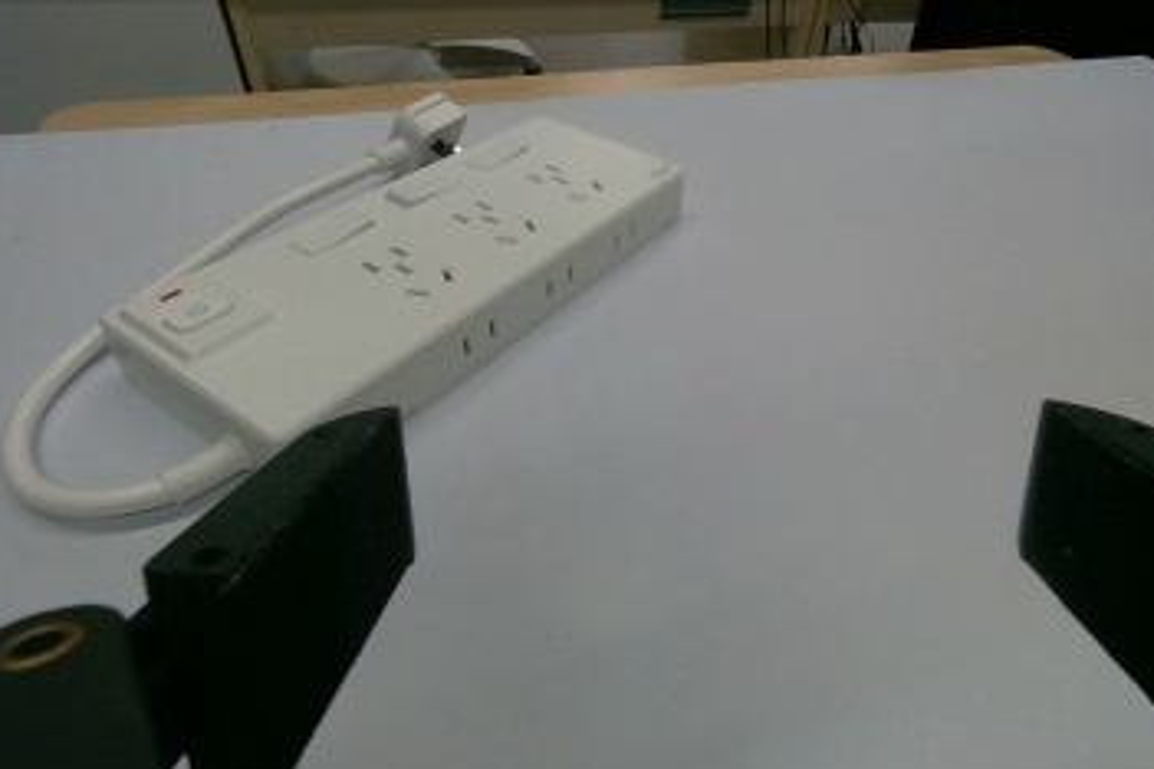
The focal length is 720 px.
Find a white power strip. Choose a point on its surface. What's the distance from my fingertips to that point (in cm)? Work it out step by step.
Where the fingertips would meet: at (699, 442), depth ≈ 11.4 cm
White power strip: at (333, 320), depth ≈ 22.5 cm
Forward = object depth − fingertip depth = 22.5 − 11.4 = 11.1 cm
Right of the fingertips ≈ -10.6 cm
Down from the fingertips ≈ -3.1 cm
Distance = √(forward² + right² + down²) = √(11.1² + (-10.6)² + (-3.1)²) = 15.7 cm
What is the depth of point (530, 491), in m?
0.214
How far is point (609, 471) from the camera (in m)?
0.222
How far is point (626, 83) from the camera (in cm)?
51.7
